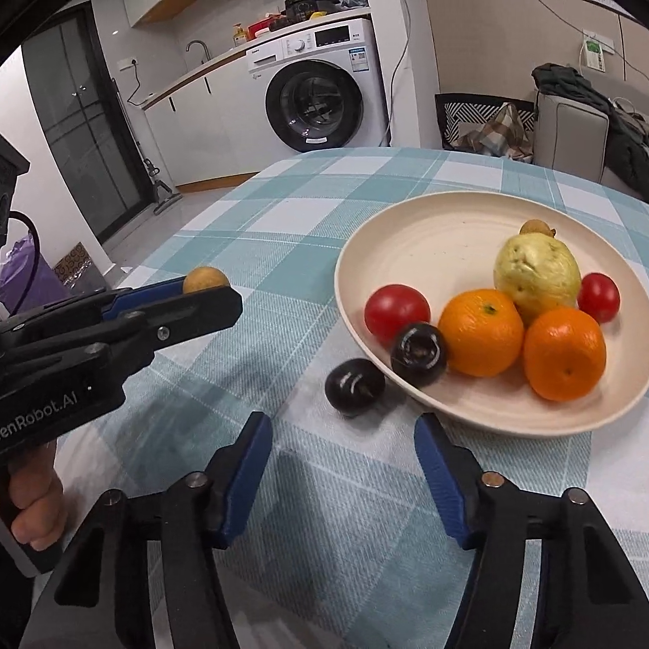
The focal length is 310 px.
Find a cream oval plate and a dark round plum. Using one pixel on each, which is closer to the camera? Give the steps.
Cream oval plate: pixel (428, 235), depth: about 21.4 cm
Dark round plum: pixel (354, 380), depth: about 13.0 cm
Depths: 13.0 < 21.4
Closer: dark round plum
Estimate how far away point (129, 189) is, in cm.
189.2
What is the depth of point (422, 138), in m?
1.465
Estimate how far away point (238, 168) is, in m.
1.993
